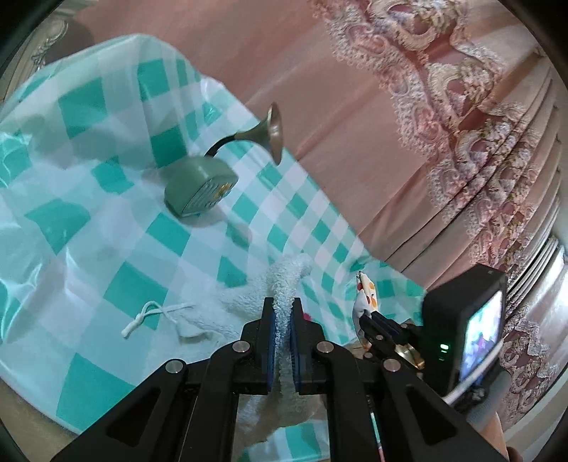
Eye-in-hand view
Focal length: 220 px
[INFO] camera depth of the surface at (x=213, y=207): 403mm
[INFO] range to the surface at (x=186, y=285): 230mm
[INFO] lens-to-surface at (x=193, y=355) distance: 173mm
